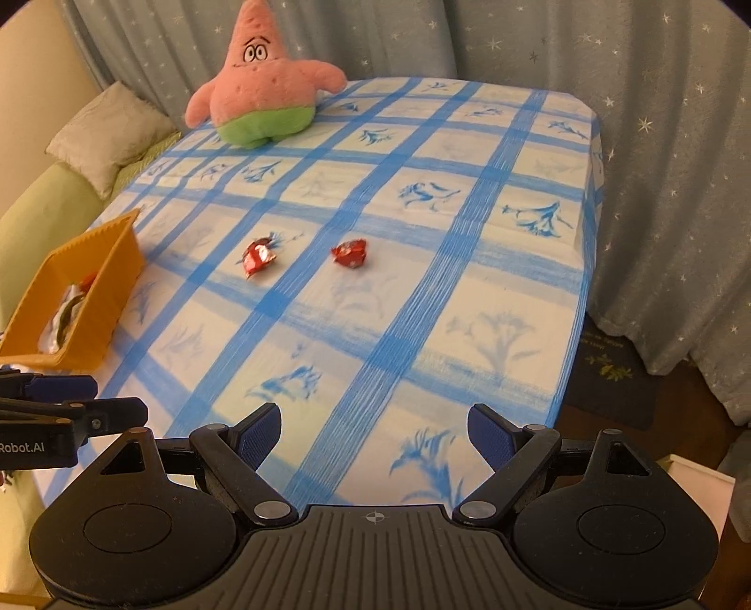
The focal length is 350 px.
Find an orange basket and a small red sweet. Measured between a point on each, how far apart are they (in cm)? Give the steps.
Orange basket: at (113, 286), depth ≈ 31.4 cm
Small red sweet: at (350, 253), depth ≈ 28.1 cm
Offset across the image ≈ 27.5 cm
Depth offset = 31.4 − 28.1 = 3.3 cm
Distance = √(offset across the image² + depth offset²) = √(27.5² + 3.3²) = 27.7 cm
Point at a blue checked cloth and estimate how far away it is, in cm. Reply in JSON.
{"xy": [470, 189], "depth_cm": 31.9}
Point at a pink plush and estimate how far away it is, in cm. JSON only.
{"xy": [259, 77], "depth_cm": 38.2}
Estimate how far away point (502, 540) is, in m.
0.049
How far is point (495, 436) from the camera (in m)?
0.106
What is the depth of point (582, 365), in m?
0.928
